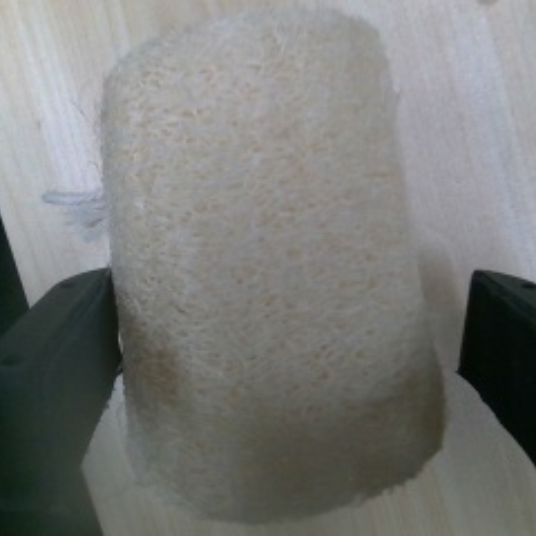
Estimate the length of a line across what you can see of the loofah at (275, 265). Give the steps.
Real size ~ 4.9 cm
Edges: (115, 285), (414, 248)
Size in the image = sqrt((414 - 115)**2 + (285 - 248)**2) = 301 px
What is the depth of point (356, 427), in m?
0.073
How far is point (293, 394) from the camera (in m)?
0.072
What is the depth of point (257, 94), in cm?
6.9
